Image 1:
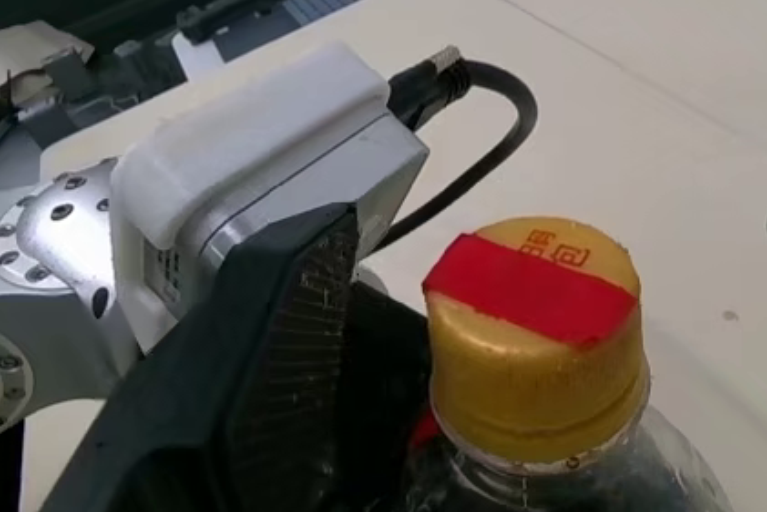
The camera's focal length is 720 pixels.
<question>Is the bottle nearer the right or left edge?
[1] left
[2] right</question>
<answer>2</answer>
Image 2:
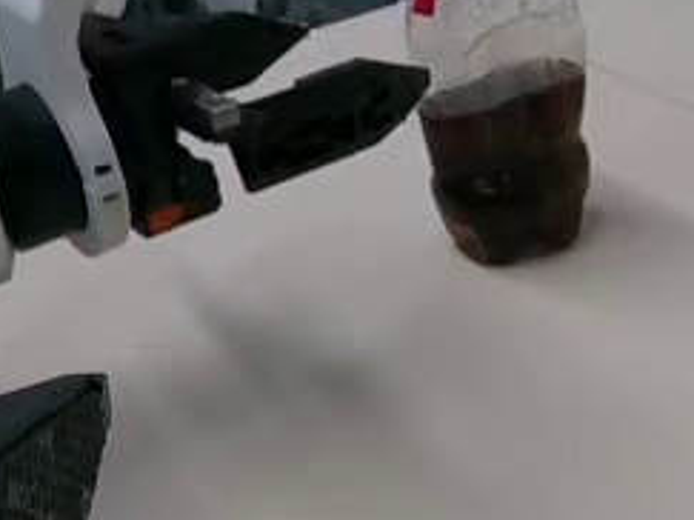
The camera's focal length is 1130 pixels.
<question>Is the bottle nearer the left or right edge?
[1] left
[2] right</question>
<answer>2</answer>
